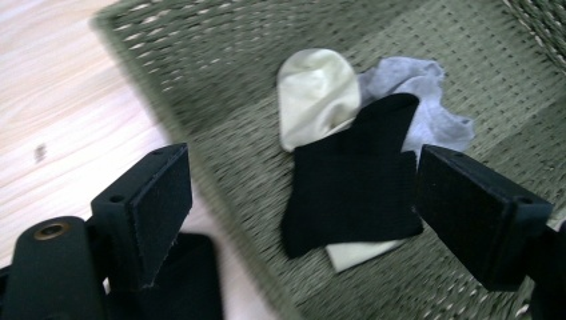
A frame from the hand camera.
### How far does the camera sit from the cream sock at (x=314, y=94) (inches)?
10.8 inches

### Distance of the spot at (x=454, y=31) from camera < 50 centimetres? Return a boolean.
True

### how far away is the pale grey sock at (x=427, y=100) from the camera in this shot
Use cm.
26.2 centimetres

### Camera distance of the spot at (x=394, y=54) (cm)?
30.2 centimetres

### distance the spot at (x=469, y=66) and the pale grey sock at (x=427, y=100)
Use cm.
9.4 centimetres

